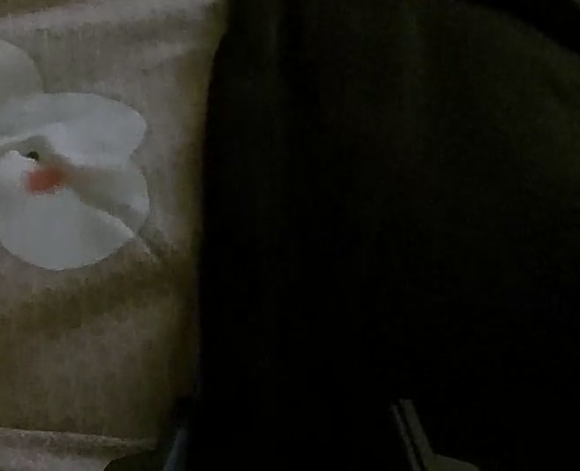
what is distance of the black garment at (467, 217) to the camera
(Unit: cm) Reply in plain English. Answer: The depth is 14 centimetres.
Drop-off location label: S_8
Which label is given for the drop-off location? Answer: S_8
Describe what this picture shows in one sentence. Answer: A dim close-up shows a large piece of black cloth lying over a tan surface printed with a pale flower design, with what look like gripper tips at the bottom edge.
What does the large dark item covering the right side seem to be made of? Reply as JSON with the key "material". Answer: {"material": "fabric"}
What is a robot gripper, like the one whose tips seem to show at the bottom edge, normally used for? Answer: It is used to grasp and move objects.
